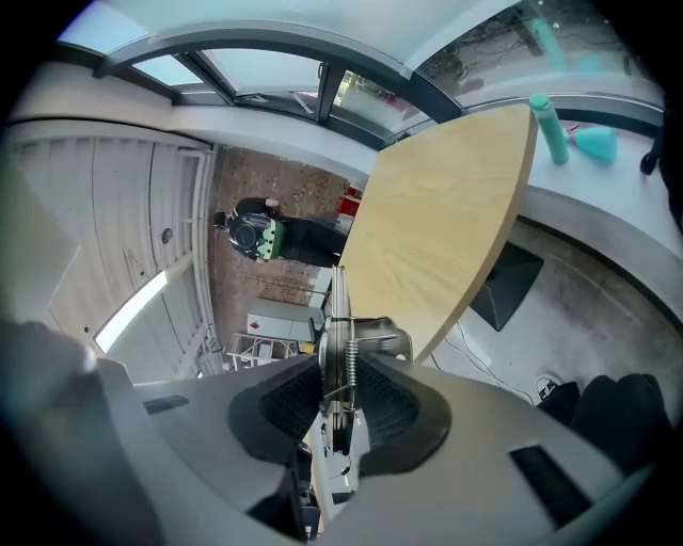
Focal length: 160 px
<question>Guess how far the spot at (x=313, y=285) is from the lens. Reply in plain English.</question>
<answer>Estimated at 3.39 m.</answer>
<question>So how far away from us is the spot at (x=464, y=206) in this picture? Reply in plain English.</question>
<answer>0.22 m or so.</answer>
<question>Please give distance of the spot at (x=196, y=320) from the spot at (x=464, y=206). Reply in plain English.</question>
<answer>My estimate is 4.95 m.</answer>
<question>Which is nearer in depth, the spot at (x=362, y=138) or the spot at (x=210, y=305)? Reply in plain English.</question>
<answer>It's the spot at (x=362, y=138).</answer>
